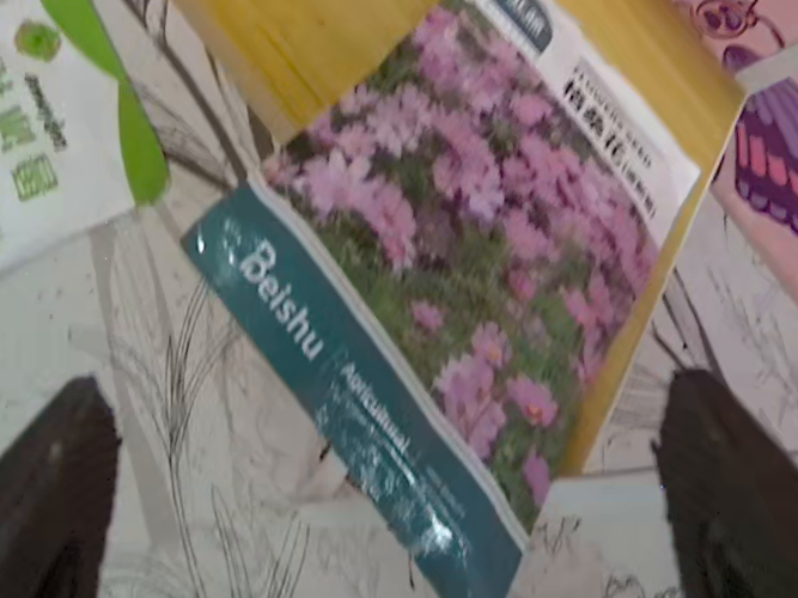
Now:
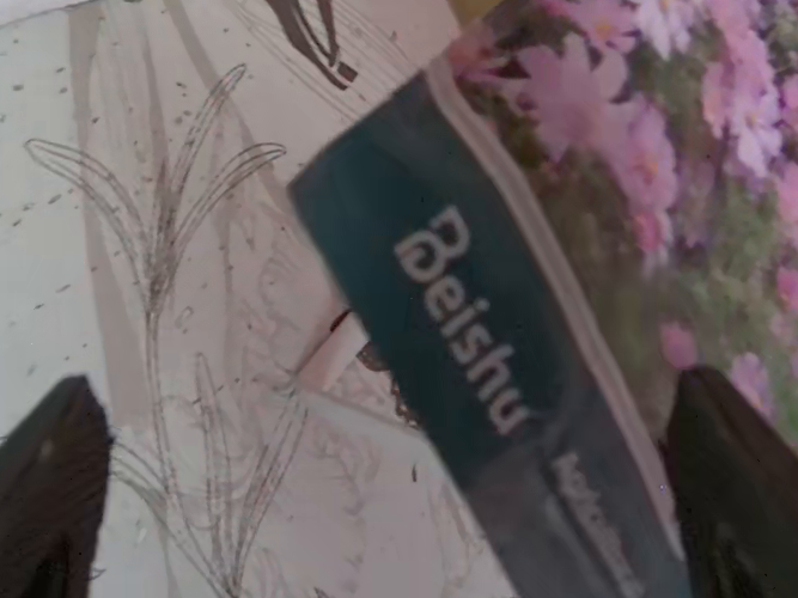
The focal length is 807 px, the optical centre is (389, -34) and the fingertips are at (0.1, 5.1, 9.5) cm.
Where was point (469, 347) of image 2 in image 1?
[285, 313]
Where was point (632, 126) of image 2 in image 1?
[376, 193]
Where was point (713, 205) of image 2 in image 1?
[451, 236]
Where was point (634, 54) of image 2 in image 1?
[375, 156]
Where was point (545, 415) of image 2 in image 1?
[333, 346]
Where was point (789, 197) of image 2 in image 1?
[513, 229]
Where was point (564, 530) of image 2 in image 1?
[355, 412]
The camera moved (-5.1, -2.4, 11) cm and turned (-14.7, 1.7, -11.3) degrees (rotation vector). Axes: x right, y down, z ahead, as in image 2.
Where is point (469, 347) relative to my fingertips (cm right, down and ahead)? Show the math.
Match in image 1: (285, 313)
Lens distortion: small
With the camera's turn undone = (285, 313) rotated by (14.7, -1.7, 11.3) degrees = (226, 63)
Parallax in y = 63 − 347 = -284 px
Pixels from centre = 63 − (-34) = 97 px
Depth = (focal length × move down − pixels from centre × move ahead) / parallax = (807 × (-2.4) − 97 × 11) / (-284) = (-1936.8 − 1067) / (-284) = -3003.8 / (-284) = 10.6 cm
Right of the camera ≈ 1.1 cm
Down from the camera ≈ 4.7 cm
From the fingertips = (right, down, depth) − fingertips = (1.1, 4.7, 10.6) − (0.1, 5.1, 9.5) = (1.0, -0.4, 1.1) cm
If I closed now, would that point be between the fingertips? maybe
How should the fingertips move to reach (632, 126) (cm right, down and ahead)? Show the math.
Match in image 1: (376, 193)
Lens distortion: small
With the camera's turn undone = (376, 193) rotated by (14.7, -1.7, 11.3) degrees = (330, -27)
Parallax in x = 330 − 632 = -302 px
Pixels from centre = 330 − 389 = -59 px
Depth = (focal length × move right − pixels from centre × move ahead) / parallax = (807 × (-5.1) − (-59) × 11) / (-302) = (-4115.7 − (-649)) / (-302) = -3466.7 / (-302) = 11.5 cm
Right of the camera ≈ 3.5 cm
Down from the camera ≈ 2.1 cm
From the fingertips = (right, down, depth) − fingertips = (3.5, 2.1, 11.5) − (0.1, 5.1, 9.5) = (3.4, -3.0, 2.0) cm
If I closed now, would that point be between the fingertips? no
